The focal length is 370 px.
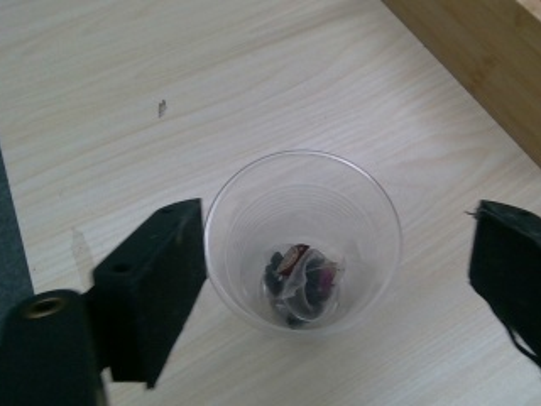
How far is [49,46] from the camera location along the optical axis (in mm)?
318

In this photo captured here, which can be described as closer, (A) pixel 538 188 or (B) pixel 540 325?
(B) pixel 540 325

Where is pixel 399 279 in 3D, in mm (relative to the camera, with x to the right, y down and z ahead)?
(77, 46, 212)

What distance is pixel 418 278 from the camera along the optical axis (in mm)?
211

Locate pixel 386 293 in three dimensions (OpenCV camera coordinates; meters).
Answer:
(0.068, 0.053, 0.210)

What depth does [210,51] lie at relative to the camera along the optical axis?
0.303 meters

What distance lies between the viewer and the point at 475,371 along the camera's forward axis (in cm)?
18.8

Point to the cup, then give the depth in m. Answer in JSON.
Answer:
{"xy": [301, 239], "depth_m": 0.228}

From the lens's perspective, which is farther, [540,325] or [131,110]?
[131,110]

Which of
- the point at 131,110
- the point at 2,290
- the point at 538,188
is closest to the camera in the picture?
the point at 538,188

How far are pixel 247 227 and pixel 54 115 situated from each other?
17.3 cm

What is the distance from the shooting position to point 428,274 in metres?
0.212

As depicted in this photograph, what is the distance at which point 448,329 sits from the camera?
198 mm

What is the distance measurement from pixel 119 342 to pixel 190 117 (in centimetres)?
22.7

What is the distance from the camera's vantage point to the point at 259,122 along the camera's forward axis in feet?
0.882

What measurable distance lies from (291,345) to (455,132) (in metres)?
0.184

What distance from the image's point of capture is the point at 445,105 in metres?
0.263

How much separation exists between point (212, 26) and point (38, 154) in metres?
0.168
